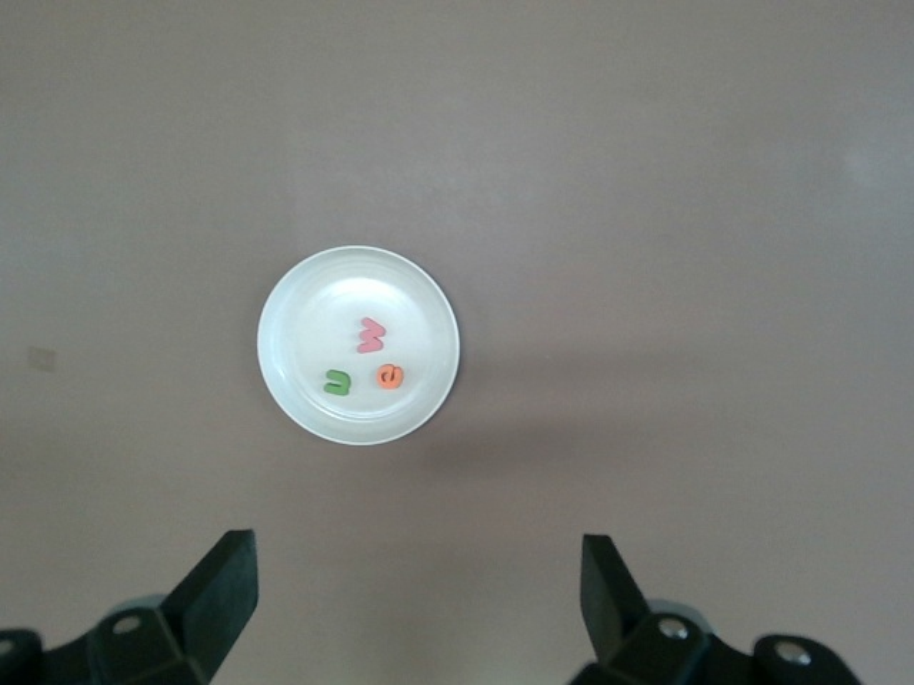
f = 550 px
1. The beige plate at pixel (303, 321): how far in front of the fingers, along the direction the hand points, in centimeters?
The beige plate at pixel (303, 321): 40.5 centimeters.
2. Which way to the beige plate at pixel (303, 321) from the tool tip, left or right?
left
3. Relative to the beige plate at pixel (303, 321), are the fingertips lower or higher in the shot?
In the shot, the fingertips appear lower than the beige plate at pixel (303, 321).
